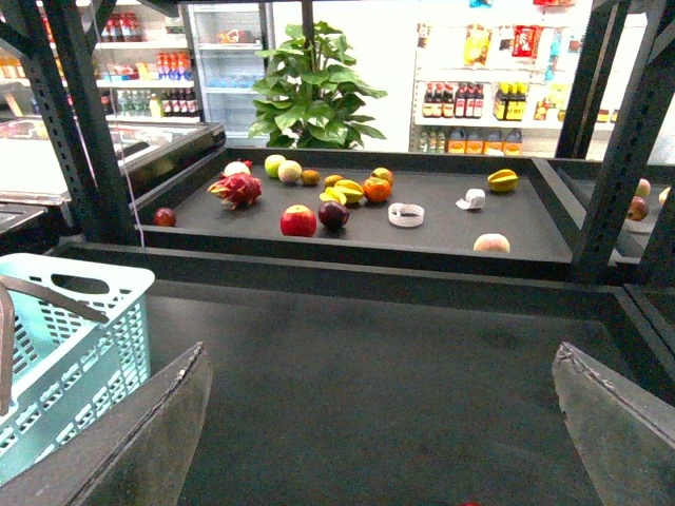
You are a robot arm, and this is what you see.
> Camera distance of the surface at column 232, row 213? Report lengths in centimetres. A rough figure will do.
123 centimetres.
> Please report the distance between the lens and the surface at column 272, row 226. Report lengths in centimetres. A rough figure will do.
116 centimetres.
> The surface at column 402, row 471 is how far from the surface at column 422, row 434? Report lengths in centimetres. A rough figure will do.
6 centimetres.
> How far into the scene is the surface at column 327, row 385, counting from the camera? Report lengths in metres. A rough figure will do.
0.67 metres.
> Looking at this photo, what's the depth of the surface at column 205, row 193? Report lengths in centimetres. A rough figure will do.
138 centimetres.
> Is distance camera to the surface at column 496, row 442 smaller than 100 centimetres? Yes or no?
Yes.
